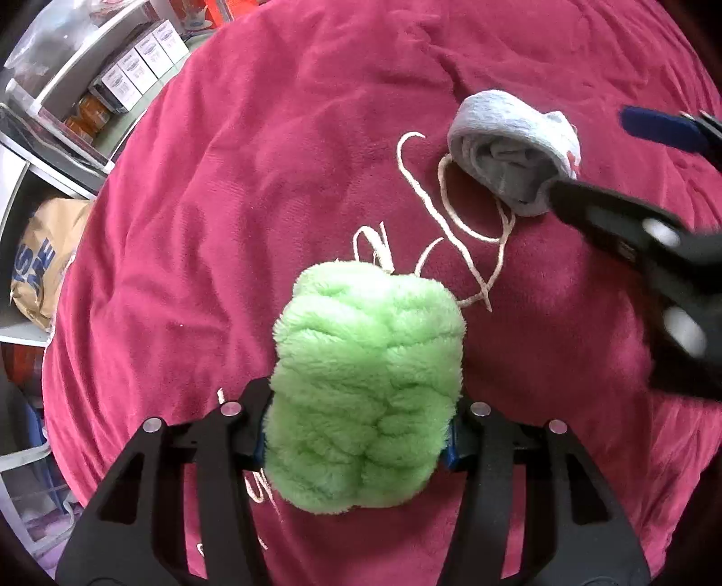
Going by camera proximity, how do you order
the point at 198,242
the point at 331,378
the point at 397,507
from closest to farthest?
the point at 331,378 < the point at 397,507 < the point at 198,242

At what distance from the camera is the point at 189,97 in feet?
0.43

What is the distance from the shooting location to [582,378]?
103 mm

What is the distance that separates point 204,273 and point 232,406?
0.248ft

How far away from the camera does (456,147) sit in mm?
108

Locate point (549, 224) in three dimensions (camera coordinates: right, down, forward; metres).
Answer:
(0.104, -0.033, 0.117)

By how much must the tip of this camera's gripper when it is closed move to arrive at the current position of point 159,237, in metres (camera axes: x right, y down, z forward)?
(-0.113, -0.064, 0.002)

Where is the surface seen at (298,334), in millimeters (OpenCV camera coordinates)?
(-15, 13, 73)

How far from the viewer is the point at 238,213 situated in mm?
127

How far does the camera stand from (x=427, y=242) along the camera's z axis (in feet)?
0.40

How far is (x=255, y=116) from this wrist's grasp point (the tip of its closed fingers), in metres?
0.15

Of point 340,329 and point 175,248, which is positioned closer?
point 340,329

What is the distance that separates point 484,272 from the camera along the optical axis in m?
0.12

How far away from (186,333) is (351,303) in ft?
0.32

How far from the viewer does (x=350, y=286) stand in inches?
3.14

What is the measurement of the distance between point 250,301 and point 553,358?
0.487ft

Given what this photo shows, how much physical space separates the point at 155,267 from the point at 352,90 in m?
0.15

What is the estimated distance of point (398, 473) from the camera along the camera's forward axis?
60 millimetres

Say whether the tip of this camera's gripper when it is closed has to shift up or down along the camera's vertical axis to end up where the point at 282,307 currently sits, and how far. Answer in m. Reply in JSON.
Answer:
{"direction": "up", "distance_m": 0.026}

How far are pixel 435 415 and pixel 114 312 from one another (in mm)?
174

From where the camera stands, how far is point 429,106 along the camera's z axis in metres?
0.13

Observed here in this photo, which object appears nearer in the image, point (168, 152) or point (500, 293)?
point (500, 293)

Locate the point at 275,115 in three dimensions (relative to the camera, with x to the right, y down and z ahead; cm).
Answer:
(-4.7, -10.3, 13.9)

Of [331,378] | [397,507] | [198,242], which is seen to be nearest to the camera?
[331,378]

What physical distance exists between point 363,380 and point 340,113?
135 millimetres

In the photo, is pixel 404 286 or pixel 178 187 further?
pixel 178 187

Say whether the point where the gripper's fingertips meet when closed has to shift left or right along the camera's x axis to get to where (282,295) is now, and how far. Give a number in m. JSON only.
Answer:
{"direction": "left", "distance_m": 0.031}
